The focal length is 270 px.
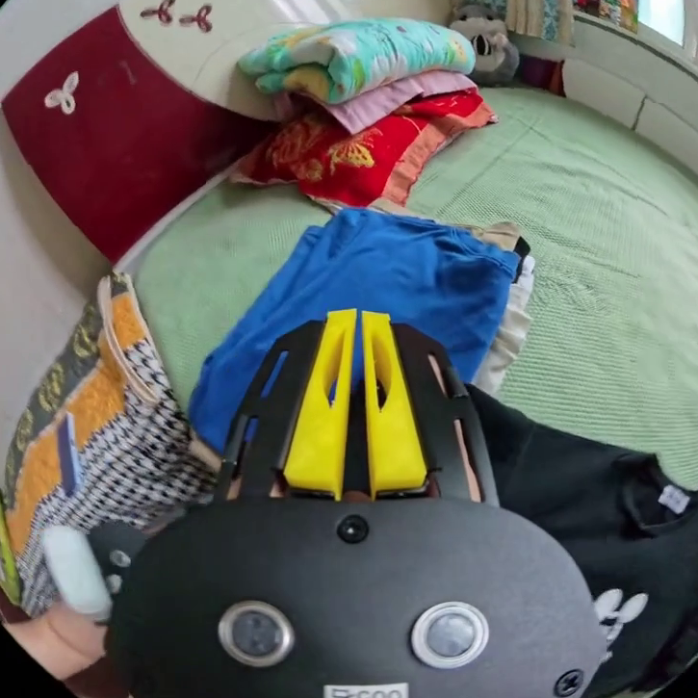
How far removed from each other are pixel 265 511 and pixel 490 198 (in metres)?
0.53

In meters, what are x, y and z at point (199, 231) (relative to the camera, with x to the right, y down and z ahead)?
(-0.317, -0.238, 0.484)

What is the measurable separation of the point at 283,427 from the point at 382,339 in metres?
0.05

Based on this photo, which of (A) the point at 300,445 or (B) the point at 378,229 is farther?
(B) the point at 378,229

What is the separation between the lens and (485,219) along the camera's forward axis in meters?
0.37

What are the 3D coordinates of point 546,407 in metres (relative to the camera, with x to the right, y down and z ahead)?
(0.218, 0.070, 0.249)

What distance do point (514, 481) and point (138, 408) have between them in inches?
20.99

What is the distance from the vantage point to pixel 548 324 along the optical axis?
281mm

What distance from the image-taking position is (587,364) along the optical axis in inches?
9.86

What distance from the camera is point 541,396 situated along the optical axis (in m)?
0.25

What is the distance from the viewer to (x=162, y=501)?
0.44 metres

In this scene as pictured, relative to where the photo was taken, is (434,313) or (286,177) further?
(286,177)

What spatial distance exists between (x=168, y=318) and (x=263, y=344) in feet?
1.01

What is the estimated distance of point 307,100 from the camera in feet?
1.47

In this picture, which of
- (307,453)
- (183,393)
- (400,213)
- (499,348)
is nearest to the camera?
(307,453)

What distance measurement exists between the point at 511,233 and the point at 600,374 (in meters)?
0.21

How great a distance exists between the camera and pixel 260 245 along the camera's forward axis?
44.1 centimetres

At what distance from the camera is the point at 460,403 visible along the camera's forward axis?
7.6cm

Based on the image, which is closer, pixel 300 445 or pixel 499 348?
pixel 300 445

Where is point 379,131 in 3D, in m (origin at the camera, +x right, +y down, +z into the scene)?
(0.054, -0.404, 0.400)

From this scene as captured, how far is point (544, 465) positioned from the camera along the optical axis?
22.6 centimetres

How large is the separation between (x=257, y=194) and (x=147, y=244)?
0.28 metres

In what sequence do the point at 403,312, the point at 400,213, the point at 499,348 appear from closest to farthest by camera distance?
1. the point at 499,348
2. the point at 403,312
3. the point at 400,213
